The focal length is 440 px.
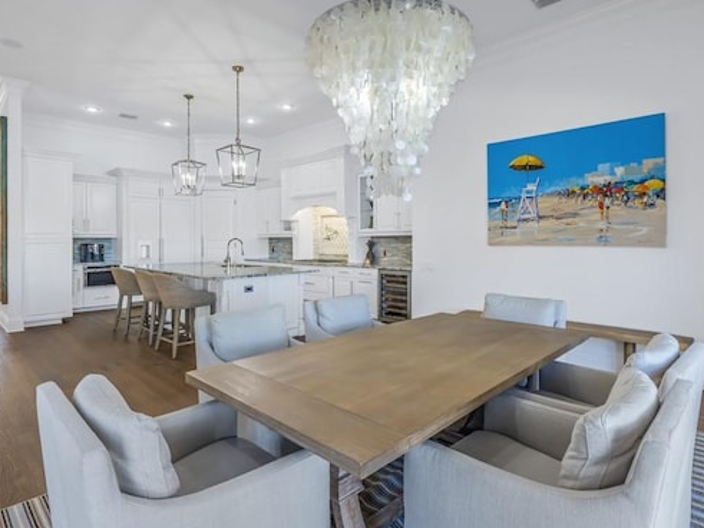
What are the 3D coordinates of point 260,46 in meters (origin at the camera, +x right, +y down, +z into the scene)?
(-0.89, -2.10, 4.29)

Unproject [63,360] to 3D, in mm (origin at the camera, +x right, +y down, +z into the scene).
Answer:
(-2844, 956, 4270)

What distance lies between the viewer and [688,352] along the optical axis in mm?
1494

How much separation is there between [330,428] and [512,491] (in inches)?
19.4

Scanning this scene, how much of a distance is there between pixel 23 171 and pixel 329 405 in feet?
21.2

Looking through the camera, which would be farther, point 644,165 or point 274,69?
point 274,69

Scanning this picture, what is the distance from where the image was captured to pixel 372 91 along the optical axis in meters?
2.36

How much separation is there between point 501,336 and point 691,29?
2.99m

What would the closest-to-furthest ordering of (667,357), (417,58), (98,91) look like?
(667,357)
(417,58)
(98,91)

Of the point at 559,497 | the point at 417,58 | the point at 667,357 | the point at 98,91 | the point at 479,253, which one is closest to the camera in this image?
the point at 559,497

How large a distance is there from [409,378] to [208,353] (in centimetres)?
112

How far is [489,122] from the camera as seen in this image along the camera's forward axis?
4.49m

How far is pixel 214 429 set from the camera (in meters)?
1.71

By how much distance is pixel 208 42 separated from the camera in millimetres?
4183

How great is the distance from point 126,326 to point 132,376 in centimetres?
200

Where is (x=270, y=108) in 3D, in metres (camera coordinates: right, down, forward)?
(-1.16, -2.19, 6.23)

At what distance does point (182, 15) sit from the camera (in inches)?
146

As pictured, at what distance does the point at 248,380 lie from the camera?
156cm

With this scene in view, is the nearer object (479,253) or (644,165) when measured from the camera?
(644,165)

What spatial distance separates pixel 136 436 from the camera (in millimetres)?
1060

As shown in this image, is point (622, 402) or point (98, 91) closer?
point (622, 402)

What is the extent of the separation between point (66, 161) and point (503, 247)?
236 inches

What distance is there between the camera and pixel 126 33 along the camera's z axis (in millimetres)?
4022
